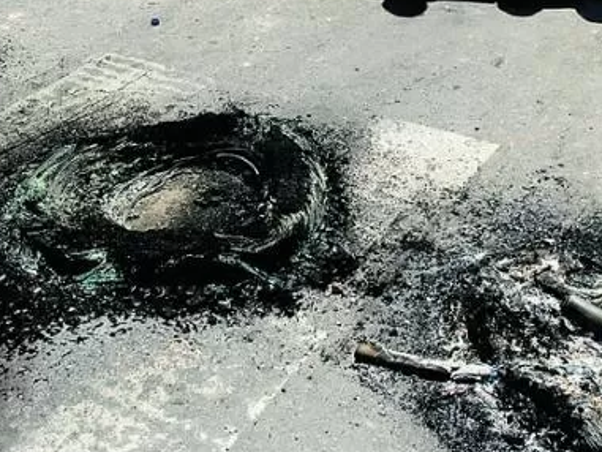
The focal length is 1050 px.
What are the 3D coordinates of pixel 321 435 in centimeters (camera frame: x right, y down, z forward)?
(7, 65, 335)

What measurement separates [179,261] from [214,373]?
0.65m

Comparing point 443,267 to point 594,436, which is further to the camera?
point 443,267

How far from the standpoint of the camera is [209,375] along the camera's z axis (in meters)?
3.59

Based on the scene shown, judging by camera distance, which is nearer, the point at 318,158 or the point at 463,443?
the point at 463,443

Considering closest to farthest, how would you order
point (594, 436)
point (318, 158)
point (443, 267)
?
point (594, 436) → point (443, 267) → point (318, 158)

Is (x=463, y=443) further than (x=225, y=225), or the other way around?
(x=225, y=225)

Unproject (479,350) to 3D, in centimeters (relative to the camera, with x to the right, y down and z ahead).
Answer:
(61, 42, 364)

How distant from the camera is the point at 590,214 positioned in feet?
14.2

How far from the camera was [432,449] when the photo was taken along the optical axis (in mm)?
3297

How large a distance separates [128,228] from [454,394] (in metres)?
1.57

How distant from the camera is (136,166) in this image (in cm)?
474

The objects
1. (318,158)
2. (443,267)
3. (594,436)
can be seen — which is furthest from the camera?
(318,158)

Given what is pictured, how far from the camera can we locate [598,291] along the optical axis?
153 inches

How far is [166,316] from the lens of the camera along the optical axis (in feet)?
12.7

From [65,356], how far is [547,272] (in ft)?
5.90

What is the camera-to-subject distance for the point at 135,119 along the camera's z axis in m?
5.15

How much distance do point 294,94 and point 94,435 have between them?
97.6 inches

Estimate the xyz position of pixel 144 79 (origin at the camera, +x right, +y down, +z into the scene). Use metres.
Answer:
(-0.83, -0.78, 5.55)

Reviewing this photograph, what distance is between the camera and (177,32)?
609 cm

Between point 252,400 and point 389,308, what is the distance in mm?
659

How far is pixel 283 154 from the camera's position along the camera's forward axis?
482 cm

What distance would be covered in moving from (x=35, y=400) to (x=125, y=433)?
0.36 metres
